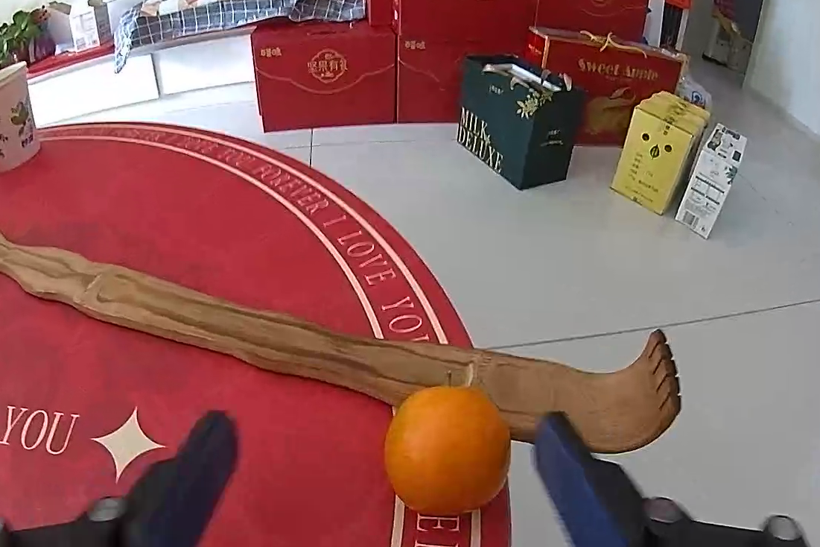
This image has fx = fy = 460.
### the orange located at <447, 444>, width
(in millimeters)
Approx. 33 mm.

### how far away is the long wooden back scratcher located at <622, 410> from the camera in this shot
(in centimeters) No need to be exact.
Approx. 14 cm.

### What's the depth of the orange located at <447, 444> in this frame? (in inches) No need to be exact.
Approx. 4 in.

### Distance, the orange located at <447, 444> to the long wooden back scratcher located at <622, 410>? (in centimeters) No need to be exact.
Approx. 7 cm.

